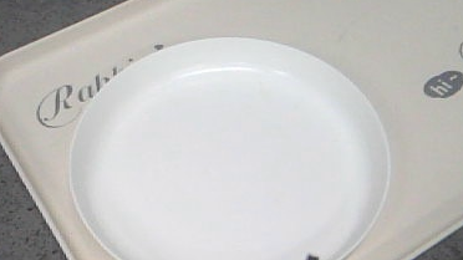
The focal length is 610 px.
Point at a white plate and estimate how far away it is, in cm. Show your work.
Position in the image: (230, 158)
Edges: (70, 166), (388, 166)
Size in the image = 388 − 70 = 318 px
Actual size ≈ 18.2 cm
Distance = focal length × actual size ÷ size in the image = 610 × 18.2 ÷ 318 = 34.9 cm
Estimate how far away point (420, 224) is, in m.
0.339
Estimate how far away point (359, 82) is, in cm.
40.1
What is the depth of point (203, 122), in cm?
38.6
